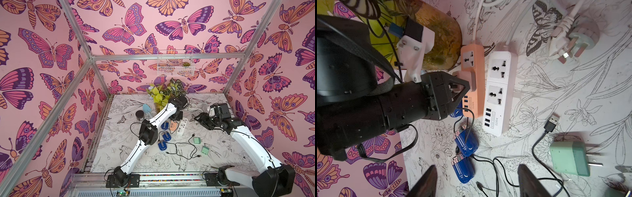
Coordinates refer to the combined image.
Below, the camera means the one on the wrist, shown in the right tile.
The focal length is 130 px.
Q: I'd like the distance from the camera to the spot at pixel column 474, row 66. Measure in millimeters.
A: about 298 mm
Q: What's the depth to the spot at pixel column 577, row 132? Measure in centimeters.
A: about 20.9 cm
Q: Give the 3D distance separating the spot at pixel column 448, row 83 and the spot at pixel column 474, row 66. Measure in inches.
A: about 3.9 in
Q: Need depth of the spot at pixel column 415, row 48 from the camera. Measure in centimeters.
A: about 20.6 cm
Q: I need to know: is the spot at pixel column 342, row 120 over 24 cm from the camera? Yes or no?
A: no
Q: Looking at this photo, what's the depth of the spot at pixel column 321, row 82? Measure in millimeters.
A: about 115 mm
